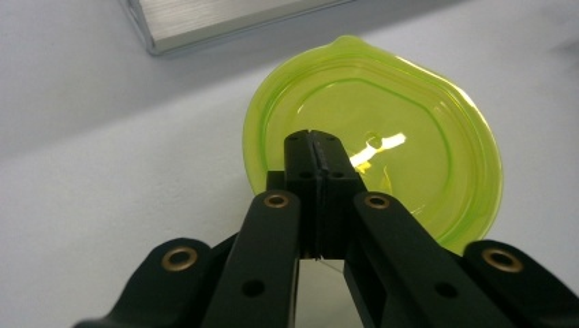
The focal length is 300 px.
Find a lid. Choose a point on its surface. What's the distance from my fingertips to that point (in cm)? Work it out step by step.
Where the fingertips would meet: pixel (316, 169), depth: about 11.2 cm
Lid: pixel (410, 157), depth: about 17.0 cm
Forward = object depth - fingertip depth = 17.0 - 11.2 = 5.8 cm
Right of the fingertips: about 5.9 cm
Down from the fingertips: about -0.6 cm
Straight-line distance = sqrt(forward^2 + right^2 + down^2) = sqrt(5.8^2 + 5.9^2 + (-0.6)^2) = 8.3 cm
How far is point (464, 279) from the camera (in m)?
0.054
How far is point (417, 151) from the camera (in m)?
0.170
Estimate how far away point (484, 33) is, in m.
0.272
